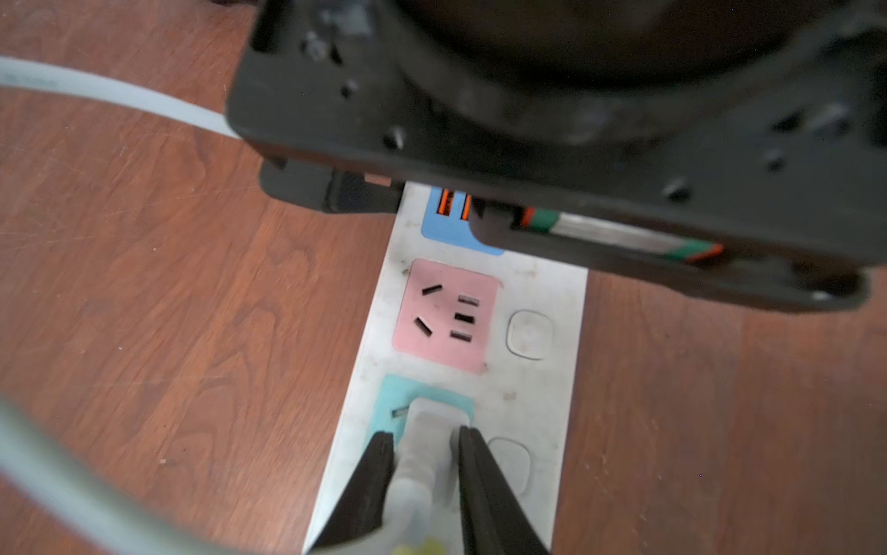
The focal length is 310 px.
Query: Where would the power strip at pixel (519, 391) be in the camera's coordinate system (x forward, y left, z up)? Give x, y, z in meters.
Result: 0.111, -0.031, -0.039
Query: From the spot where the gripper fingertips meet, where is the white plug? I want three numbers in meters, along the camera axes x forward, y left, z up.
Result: -0.022, 0.003, 0.006
